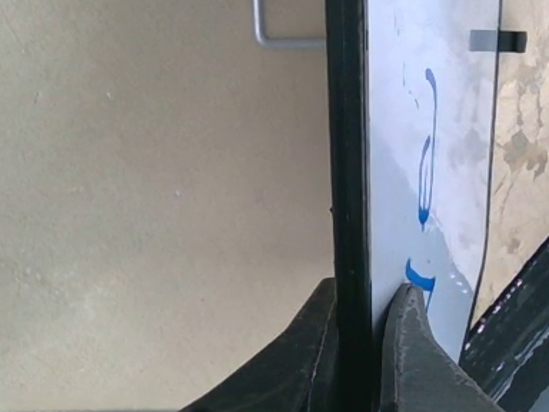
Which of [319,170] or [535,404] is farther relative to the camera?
[535,404]

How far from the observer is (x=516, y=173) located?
0.420 meters

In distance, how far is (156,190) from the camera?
0.321 meters

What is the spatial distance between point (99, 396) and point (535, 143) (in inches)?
12.62

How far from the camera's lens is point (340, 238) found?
0.354 feet

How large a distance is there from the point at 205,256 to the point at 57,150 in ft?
0.295

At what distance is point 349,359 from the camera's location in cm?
10.7

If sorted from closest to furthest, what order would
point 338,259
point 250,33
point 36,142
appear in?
point 338,259
point 36,142
point 250,33

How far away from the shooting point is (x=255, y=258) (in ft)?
1.162

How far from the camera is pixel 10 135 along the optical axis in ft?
0.947

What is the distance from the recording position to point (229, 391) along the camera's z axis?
86 millimetres

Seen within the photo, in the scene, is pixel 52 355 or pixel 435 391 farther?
pixel 52 355

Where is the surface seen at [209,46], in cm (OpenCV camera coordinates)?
(-3.0, -7.7, 30.9)

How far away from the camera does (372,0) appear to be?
0.320ft

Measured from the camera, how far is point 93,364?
1.100 ft

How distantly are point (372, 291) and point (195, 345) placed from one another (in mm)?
260

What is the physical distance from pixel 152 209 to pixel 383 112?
0.225 metres

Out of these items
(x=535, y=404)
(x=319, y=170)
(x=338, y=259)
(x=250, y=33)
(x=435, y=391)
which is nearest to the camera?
(x=435, y=391)

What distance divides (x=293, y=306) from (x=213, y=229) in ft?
0.242

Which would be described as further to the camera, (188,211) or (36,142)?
(188,211)

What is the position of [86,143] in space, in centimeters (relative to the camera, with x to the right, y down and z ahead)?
(-8.3, -2.8, 30.1)

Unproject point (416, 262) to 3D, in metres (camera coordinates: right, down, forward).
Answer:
(0.036, 0.014, 0.151)

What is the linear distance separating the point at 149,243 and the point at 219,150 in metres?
0.058
